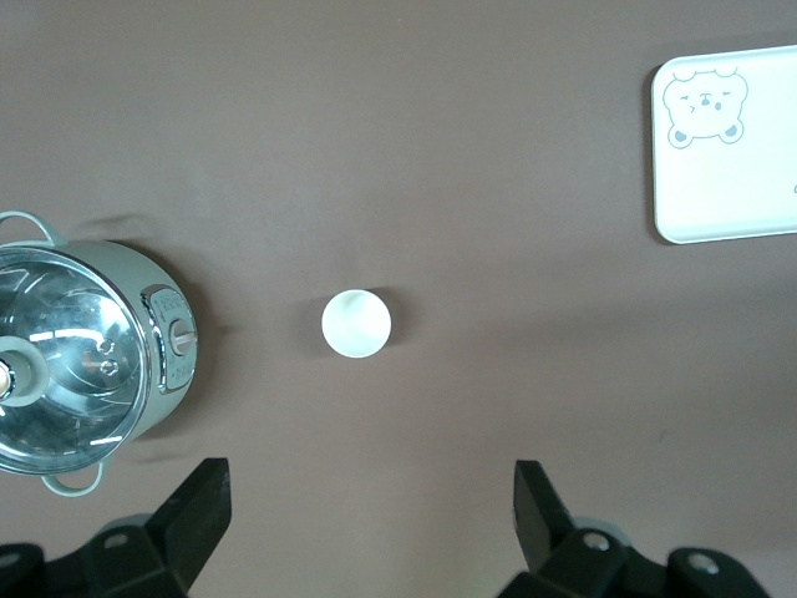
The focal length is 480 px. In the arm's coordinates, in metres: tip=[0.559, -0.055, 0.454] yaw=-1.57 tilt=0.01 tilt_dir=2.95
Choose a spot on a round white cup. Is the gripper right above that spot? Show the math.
Round white cup: pixel (355, 320)
Spot straight below the gripper: (395, 317)
Error right in the picture ~ -0.050 m
Error up in the picture ~ -0.001 m
Picture right, in the arm's axes = (cos(yaw), sin(yaw)) = (cos(-1.57), sin(-1.57)) = (0.001, -1.000)
Picture up, in the arm's axes = (-sin(yaw), cos(yaw)) = (1.000, 0.001)
Move = error right * picture right + error up * picture up = -0.050 * (0.001, -1.000) + (-0.001) * (1.000, 0.001) = (-0.001, 0.050) m
Goal = tip + move = (0.559, -0.055) + (-0.001, 0.050) = (0.558, -0.005) m
Length of the move = sqrt((-0.001)**2 + 0.050**2) = 0.050 m
Lined up (within 0.02 m)? 0.050 >= 0.02, so no
